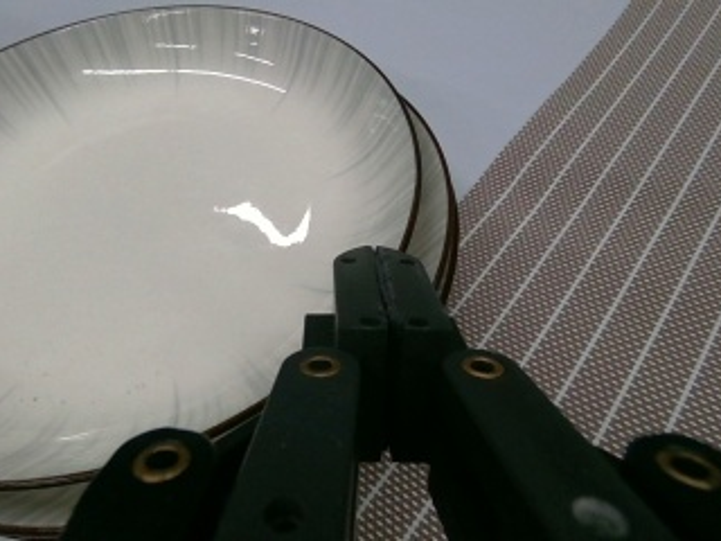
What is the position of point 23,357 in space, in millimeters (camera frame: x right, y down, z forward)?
(-105, 27, 145)

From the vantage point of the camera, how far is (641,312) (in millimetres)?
153

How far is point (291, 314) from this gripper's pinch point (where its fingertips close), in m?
0.05

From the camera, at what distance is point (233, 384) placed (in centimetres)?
13.4

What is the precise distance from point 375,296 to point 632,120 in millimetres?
175

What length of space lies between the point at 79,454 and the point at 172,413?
24mm

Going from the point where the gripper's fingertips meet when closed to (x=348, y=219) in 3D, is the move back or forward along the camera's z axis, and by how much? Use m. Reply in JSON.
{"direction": "forward", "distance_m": 0.051}

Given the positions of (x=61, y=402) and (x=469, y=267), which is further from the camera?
(x=469, y=267)

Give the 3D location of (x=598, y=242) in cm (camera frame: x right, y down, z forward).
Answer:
(8.0, -1.0, 17.1)

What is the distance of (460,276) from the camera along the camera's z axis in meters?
0.17

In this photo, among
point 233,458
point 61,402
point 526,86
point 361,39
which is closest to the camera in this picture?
point 233,458

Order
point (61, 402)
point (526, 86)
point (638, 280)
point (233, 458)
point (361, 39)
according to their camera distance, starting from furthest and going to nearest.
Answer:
point (361, 39)
point (526, 86)
point (638, 280)
point (61, 402)
point (233, 458)

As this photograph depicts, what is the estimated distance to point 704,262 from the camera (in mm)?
161

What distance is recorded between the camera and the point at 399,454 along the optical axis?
0.08 m

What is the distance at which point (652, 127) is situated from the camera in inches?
7.95

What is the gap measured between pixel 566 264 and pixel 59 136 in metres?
0.20

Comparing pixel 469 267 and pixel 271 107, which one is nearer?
pixel 469 267

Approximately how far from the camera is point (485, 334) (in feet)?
0.50

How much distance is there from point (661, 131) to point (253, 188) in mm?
162

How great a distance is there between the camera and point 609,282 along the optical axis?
16.0cm

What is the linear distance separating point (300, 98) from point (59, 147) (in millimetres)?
103

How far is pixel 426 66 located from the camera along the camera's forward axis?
0.25 m

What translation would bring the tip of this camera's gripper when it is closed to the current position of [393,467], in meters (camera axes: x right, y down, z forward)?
(0.007, 0.046, 0.018)

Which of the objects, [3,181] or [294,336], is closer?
[294,336]

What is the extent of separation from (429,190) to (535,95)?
121 mm

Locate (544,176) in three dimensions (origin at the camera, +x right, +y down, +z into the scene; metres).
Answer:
(0.070, -0.036, 0.192)

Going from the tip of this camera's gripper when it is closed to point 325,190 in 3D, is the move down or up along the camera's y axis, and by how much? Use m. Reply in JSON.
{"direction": "up", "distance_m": 0.035}
